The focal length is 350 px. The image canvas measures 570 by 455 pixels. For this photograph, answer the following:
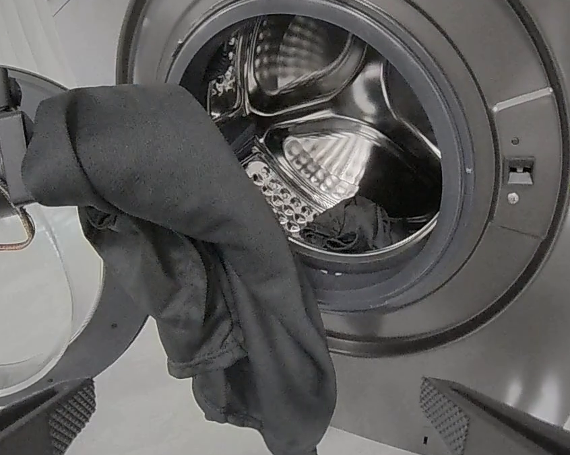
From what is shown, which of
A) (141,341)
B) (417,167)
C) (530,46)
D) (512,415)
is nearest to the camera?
(512,415)

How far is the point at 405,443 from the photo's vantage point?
1.528 feet

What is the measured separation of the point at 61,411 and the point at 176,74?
0.323 metres

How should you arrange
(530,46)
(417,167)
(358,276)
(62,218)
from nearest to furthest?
(530,46) → (62,218) → (358,276) → (417,167)

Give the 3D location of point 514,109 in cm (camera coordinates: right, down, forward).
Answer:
(15.3, -7.5, 20.2)

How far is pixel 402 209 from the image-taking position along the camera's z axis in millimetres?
482

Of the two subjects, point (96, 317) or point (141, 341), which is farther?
point (141, 341)

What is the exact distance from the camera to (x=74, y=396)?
0.265 feet

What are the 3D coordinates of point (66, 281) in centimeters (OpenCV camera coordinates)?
(-22.1, 5.8, 31.4)

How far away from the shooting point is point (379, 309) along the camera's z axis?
358 millimetres

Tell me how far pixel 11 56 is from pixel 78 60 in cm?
132.2

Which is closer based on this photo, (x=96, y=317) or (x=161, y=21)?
(x=161, y=21)

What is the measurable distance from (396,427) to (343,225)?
0.301m

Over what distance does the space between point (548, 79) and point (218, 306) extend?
0.274 meters

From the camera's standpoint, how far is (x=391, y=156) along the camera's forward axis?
0.555m

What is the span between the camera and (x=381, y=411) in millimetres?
448

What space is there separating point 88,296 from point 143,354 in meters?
0.490

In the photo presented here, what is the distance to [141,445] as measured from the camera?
58.5 cm

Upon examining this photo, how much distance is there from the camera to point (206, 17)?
0.880ft

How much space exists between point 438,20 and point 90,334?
1.653ft

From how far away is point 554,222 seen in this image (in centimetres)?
22.0

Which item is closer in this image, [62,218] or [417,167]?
[62,218]

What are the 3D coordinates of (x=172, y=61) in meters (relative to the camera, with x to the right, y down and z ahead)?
(-0.110, -0.165, 0.312)
